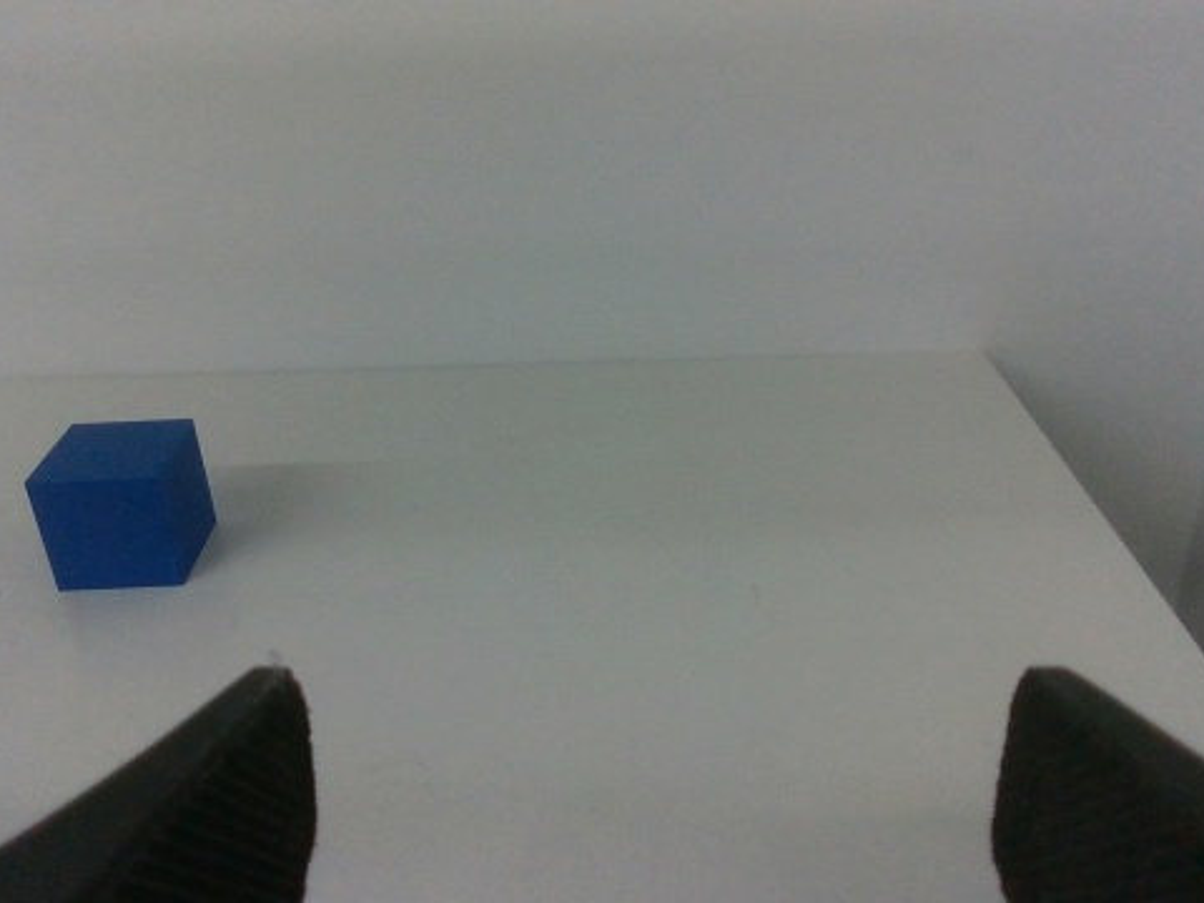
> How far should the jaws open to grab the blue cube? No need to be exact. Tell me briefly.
Something like 7 cm.
